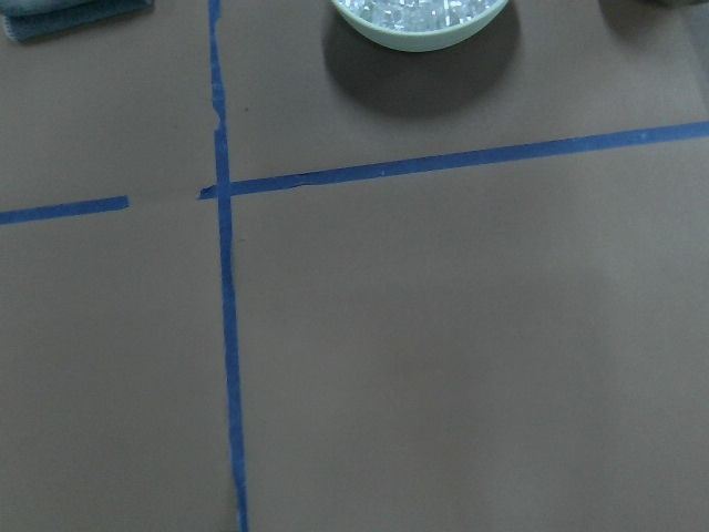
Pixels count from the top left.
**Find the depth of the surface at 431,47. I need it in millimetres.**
About 317 mm.

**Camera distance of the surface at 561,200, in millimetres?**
About 330 mm.

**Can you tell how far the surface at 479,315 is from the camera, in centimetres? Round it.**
About 33 cm.

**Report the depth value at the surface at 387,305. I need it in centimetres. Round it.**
About 34 cm.

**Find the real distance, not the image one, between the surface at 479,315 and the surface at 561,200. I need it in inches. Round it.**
About 4 in.

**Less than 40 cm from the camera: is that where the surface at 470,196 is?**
Yes.

